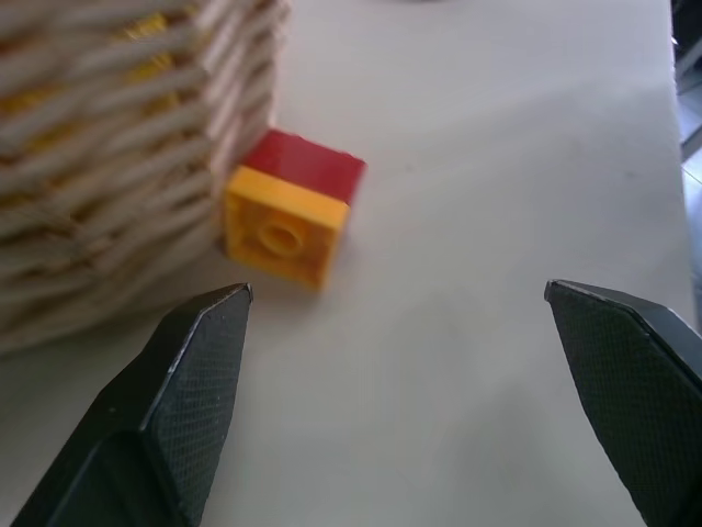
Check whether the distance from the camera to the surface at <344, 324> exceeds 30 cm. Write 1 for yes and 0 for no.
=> 0
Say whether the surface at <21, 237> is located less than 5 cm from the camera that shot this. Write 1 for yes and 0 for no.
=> 0
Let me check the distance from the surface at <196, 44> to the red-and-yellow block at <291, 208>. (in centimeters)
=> 4.4 cm
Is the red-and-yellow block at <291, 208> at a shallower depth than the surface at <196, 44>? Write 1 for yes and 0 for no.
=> 0
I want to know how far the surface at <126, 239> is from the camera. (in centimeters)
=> 9.7 cm
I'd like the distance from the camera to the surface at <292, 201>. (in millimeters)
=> 113 mm
